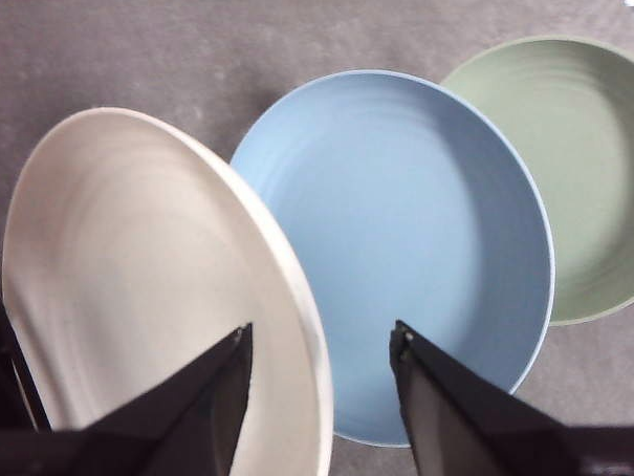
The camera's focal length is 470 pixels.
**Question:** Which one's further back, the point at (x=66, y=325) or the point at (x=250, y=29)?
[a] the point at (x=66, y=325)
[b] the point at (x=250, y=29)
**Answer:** [b]

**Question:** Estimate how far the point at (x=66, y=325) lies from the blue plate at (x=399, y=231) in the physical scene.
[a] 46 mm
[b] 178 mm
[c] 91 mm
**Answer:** [b]

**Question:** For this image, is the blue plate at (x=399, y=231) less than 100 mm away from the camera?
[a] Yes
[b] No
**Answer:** [b]

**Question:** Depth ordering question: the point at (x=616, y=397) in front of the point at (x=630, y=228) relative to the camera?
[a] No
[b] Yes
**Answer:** [a]

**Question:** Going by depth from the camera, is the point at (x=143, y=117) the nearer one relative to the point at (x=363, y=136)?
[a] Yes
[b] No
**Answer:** [a]

